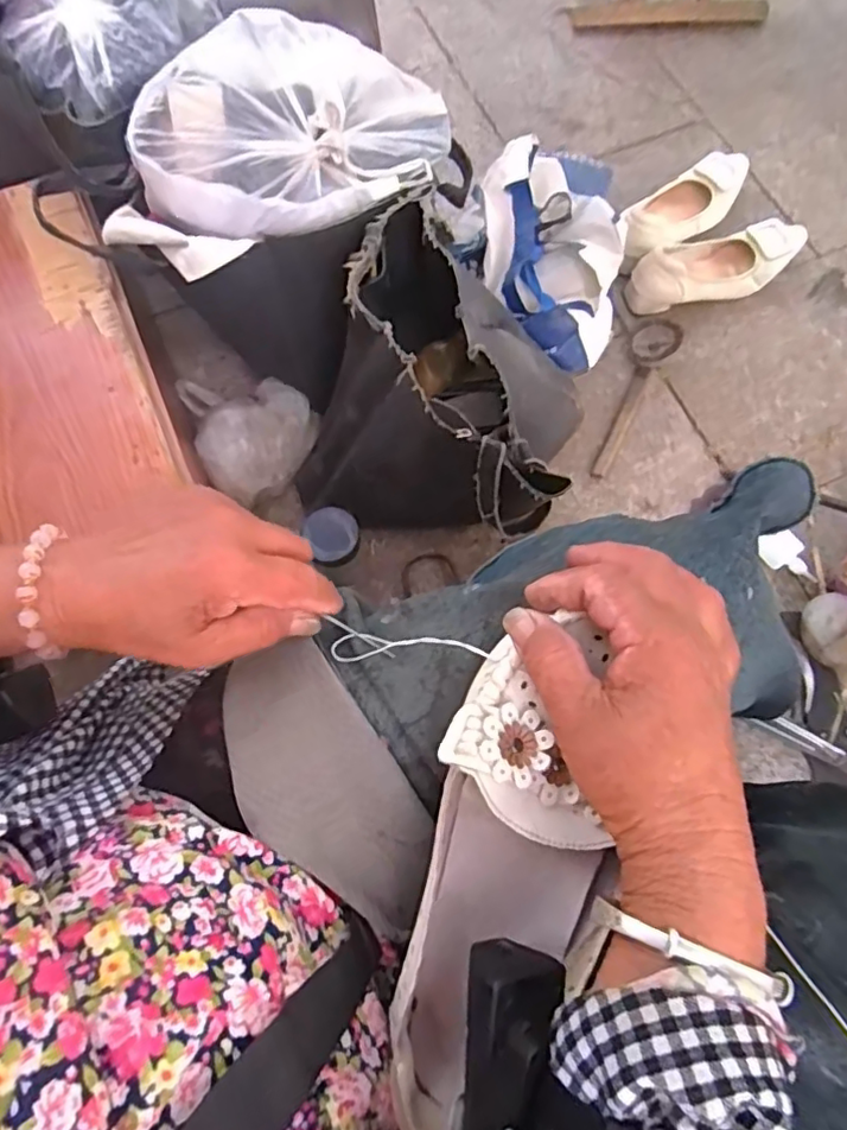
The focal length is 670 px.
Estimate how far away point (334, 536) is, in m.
0.691
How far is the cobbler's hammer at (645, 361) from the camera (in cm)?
82.9
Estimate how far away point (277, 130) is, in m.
0.576
